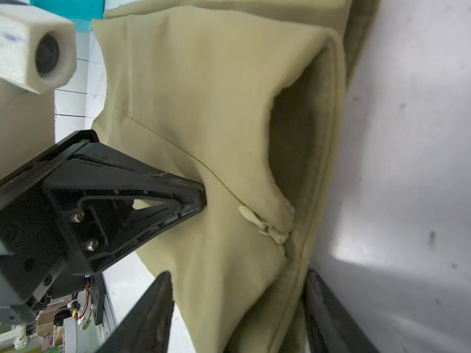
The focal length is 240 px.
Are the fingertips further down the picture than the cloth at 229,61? Yes.
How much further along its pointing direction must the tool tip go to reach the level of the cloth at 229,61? About 0.039 m.
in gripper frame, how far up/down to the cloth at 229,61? Up by 0.074 m.
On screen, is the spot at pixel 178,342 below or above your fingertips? Below.
